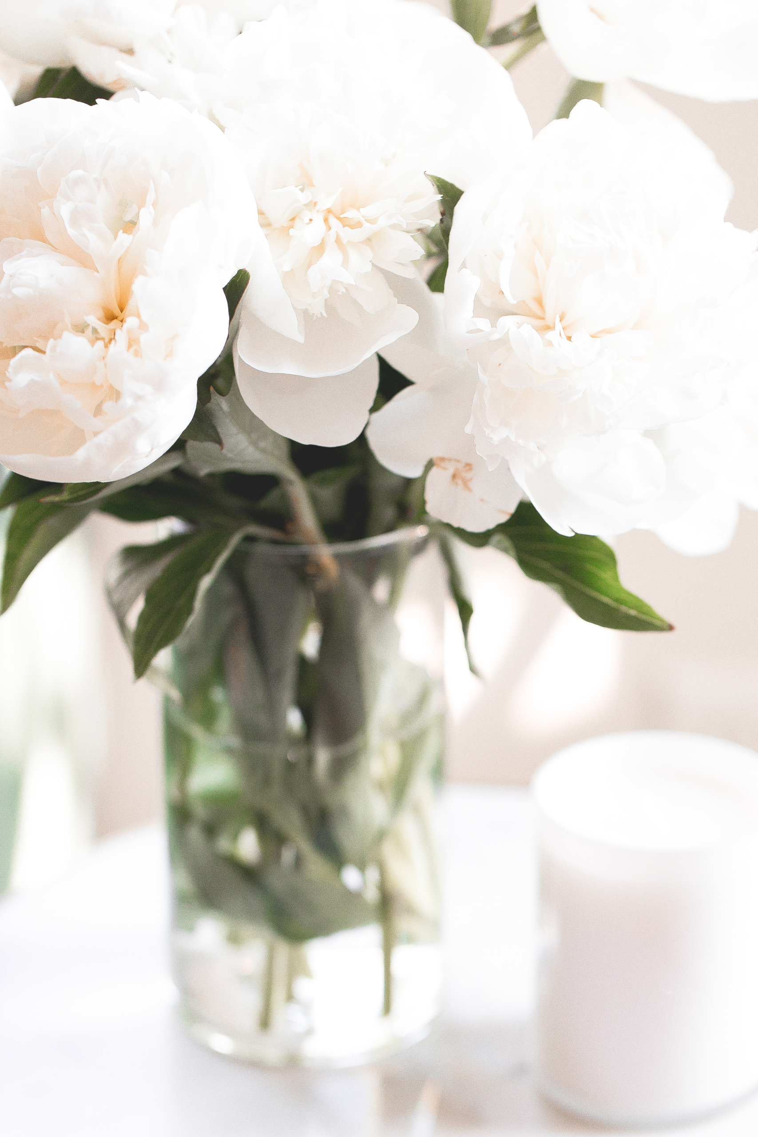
Depth comparison of the green leaf at (571, 570) and the green stem at (386, 938): the farther is the green stem.
The depth of the glass vase at (310, 804) is 729 millimetres.
Subtracting the depth of the point at (191, 77) from that of the point at (204, 875) gives 190 millimetres.
In the real scene, the green leaf at (571, 570) and the point at (204, 875) are separated by 218 millimetres, point to point.
